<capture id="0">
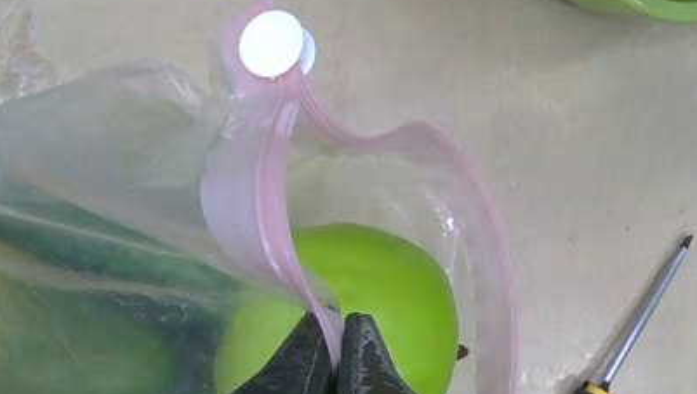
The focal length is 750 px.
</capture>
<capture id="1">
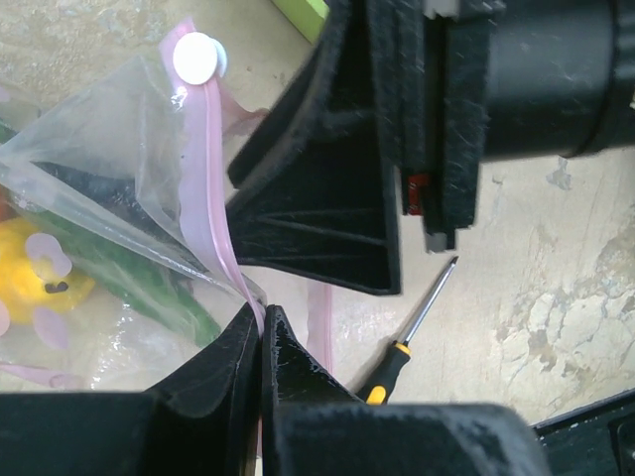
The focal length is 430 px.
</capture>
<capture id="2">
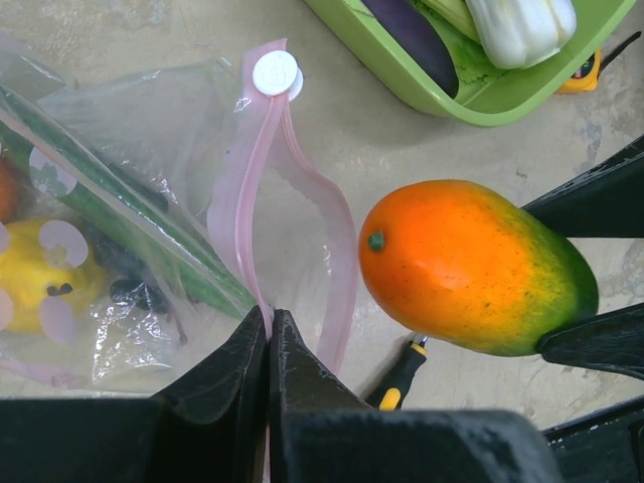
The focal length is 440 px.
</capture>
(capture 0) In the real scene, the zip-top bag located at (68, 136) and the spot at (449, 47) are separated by 18.6 centimeters, point to point.
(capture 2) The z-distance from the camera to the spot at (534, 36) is 30.7 centimeters.
